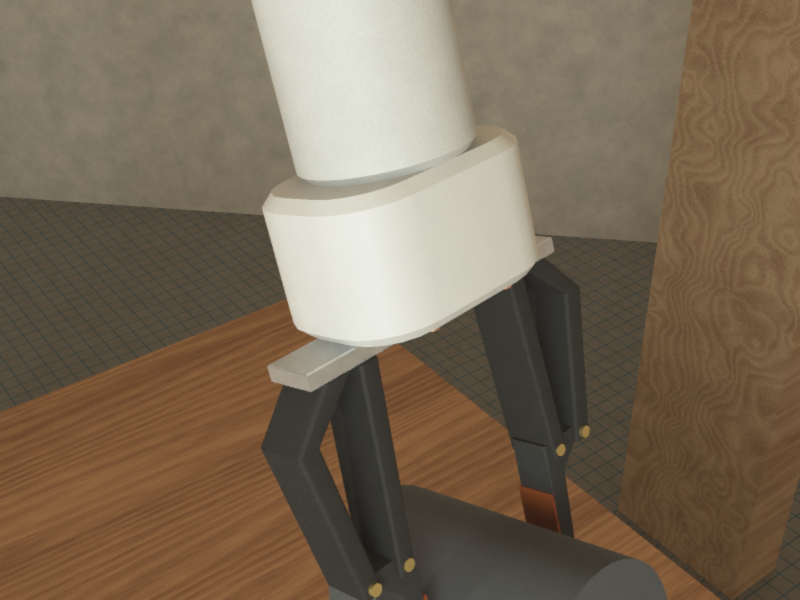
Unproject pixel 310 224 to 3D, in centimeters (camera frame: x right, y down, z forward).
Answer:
(-2.6, -2.2, 31.7)

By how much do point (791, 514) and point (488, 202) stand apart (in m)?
1.889

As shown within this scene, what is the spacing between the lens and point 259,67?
2739 mm

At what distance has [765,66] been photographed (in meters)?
1.437

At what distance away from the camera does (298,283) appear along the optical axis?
33.3 cm

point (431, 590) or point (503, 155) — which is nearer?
point (503, 155)

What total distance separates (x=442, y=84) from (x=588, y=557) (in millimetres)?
163

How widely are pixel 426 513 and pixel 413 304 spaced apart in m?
0.120

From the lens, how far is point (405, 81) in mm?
310

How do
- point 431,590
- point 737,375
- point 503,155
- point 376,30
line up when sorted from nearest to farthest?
1. point 376,30
2. point 503,155
3. point 431,590
4. point 737,375

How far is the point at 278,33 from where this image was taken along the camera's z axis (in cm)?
31.2

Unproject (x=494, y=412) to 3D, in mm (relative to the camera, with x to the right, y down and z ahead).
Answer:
(198, 236, 2283)

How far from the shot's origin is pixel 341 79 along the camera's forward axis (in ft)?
1.011

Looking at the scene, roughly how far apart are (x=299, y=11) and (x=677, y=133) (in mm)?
1379

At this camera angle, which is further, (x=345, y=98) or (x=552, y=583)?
(x=552, y=583)

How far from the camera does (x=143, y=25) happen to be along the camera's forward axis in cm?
272.2

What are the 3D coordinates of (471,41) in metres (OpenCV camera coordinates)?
(0.172, -0.621, 2.618)

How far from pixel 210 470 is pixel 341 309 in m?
0.722

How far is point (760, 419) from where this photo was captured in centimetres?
166.3

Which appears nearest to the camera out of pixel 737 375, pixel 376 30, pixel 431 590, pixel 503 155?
pixel 376 30

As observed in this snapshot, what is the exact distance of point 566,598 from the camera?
1.141 ft

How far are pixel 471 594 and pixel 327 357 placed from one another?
103mm

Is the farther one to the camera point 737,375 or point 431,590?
point 737,375
